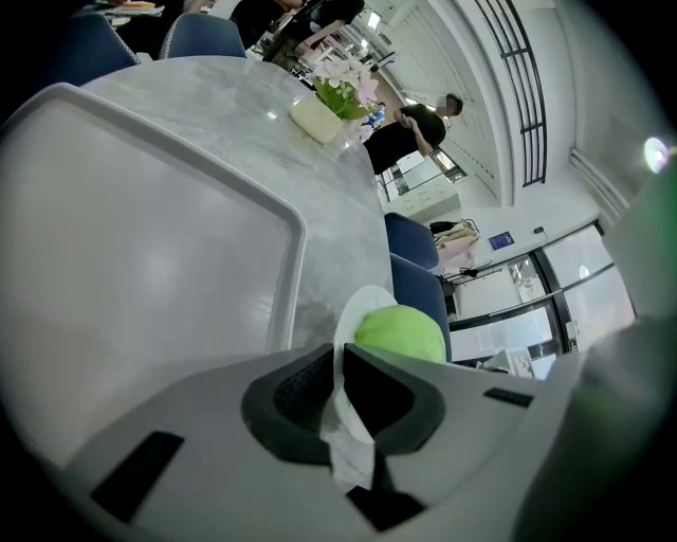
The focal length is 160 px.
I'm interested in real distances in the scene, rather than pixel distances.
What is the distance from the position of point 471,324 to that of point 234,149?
3621 mm

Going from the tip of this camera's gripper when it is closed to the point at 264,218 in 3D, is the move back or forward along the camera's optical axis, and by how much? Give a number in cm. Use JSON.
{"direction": "forward", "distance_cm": 3.8}

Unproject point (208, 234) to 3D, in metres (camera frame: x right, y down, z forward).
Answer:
(-0.103, -0.027, 0.107)

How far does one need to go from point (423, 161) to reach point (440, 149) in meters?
0.864

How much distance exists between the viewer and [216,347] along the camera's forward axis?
9.1 centimetres

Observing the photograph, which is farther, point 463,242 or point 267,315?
point 463,242

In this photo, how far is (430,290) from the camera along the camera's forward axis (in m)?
0.381

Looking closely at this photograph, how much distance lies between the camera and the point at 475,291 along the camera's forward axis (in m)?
2.468

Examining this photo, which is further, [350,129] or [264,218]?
[350,129]

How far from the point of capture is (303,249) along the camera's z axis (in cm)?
14.8

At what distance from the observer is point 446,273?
2.606 meters

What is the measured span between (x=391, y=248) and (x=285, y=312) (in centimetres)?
65.7

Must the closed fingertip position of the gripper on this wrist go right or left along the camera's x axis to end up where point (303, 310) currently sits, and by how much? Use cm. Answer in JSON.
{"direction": "left", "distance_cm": 4.4}

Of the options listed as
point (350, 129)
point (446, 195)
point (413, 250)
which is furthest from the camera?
point (446, 195)

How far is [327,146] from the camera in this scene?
367 millimetres

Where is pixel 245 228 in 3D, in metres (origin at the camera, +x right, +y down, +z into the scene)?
(-0.083, -0.036, 0.132)

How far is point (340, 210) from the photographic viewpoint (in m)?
0.295

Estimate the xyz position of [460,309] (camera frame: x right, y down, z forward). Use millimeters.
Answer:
(2357, 802, 2567)

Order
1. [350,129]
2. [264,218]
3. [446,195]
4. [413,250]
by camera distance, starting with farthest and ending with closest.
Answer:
[446,195] > [413,250] > [350,129] > [264,218]

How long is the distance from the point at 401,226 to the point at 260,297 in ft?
2.588

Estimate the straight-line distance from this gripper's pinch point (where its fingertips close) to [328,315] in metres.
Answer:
0.081

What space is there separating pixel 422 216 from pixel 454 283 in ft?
5.605

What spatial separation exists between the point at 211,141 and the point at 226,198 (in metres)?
0.105

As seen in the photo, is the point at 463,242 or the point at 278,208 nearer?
the point at 278,208

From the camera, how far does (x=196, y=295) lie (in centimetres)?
9.1

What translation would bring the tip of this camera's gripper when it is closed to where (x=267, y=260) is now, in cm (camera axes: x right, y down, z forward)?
(-7.3, -6.0, 3.0)

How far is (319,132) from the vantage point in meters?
0.312
